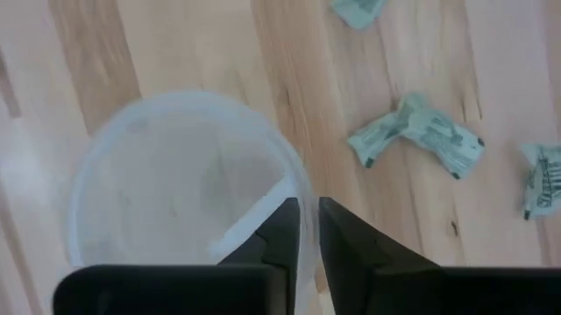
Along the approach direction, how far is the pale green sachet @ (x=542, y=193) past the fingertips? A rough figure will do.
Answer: 0.06 metres.
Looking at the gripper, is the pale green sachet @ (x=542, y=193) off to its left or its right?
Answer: Right.
